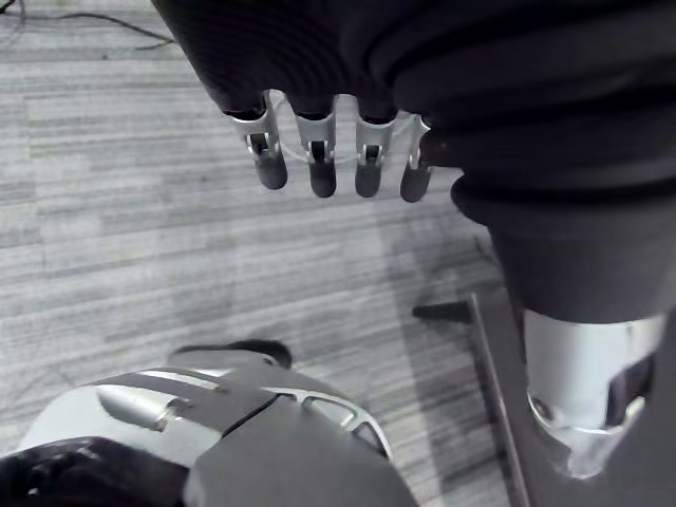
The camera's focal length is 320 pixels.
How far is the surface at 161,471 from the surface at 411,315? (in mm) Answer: 576
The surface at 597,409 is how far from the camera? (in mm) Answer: 93
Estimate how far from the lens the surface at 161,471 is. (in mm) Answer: 136
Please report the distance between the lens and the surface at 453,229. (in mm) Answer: 730
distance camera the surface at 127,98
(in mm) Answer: 575
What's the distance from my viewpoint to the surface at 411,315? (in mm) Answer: 670
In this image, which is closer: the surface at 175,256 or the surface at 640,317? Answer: surface at 640,317
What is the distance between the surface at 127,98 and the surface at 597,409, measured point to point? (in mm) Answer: 752
